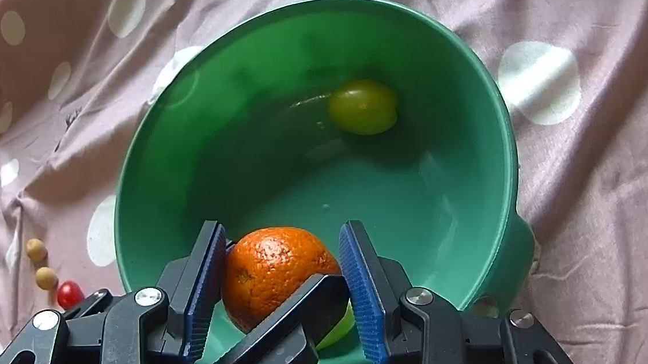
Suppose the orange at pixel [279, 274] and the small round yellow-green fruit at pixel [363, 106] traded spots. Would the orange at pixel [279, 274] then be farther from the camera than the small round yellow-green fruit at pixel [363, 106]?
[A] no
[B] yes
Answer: [B] yes
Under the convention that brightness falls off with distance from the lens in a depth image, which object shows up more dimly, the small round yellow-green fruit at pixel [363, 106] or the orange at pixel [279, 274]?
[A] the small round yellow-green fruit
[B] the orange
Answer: [A] the small round yellow-green fruit
